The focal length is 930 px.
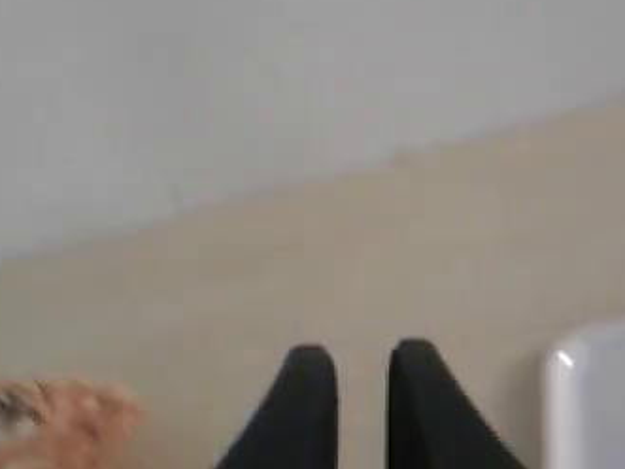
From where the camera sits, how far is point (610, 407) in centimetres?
49.6

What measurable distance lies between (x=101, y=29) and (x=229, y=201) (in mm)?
183

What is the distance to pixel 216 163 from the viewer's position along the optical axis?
84.3 centimetres

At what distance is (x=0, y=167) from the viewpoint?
2.924 feet

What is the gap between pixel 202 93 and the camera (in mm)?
792

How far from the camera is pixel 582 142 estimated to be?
69.0 centimetres

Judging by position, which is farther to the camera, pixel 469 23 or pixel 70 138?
pixel 70 138

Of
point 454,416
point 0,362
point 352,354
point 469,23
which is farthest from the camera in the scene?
point 0,362

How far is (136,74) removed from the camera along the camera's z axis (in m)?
0.791

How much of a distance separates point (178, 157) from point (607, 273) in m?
0.418

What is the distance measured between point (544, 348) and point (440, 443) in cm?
47.5

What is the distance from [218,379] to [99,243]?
0.266 meters

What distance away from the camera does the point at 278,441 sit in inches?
3.58

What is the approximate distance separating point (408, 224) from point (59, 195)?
378mm

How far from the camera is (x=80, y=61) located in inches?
31.21

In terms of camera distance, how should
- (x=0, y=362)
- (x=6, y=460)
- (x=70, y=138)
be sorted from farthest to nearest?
(x=70, y=138)
(x=0, y=362)
(x=6, y=460)

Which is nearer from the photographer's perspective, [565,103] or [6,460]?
[6,460]

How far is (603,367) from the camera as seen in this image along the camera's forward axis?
0.518 meters

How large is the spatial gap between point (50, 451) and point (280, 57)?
359mm

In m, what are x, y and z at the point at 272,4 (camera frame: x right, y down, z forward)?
(-0.031, -0.180, 0.721)

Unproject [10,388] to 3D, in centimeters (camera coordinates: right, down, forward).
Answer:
(-17.8, 9.0, 57.4)

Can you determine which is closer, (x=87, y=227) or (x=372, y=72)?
(x=372, y=72)

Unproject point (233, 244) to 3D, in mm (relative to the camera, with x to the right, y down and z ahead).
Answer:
(-65, 8, 767)
